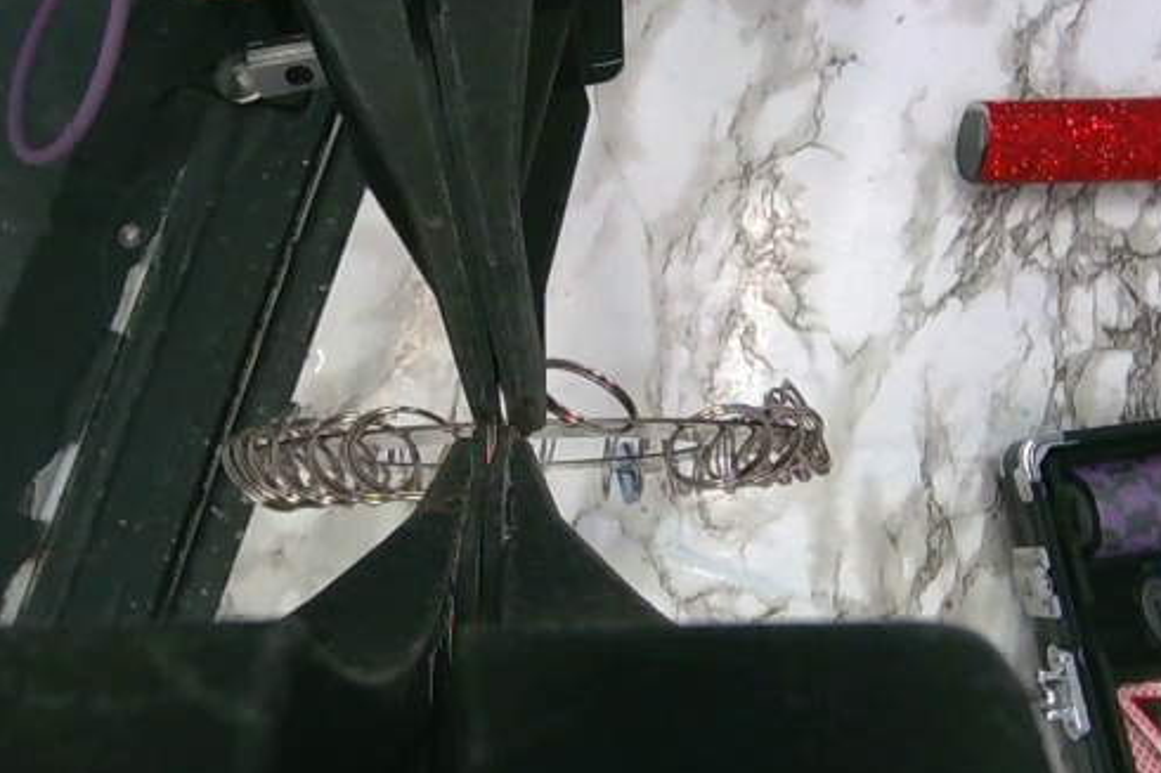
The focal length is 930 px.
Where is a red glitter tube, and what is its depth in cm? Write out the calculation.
Position in the image: (1086, 140)
Endpoints: (1119, 101), (1121, 181)
Size in the image = √((1121 - 1119)² + (181 - 101)²) = 80 px
Physical size ≈ 3.7 cm
Distance = focal length × physical size / size in the image = 930 × 3.7 / 80 = 43.0 cm
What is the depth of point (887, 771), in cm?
3.1
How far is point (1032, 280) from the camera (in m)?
0.441
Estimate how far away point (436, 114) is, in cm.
14.4
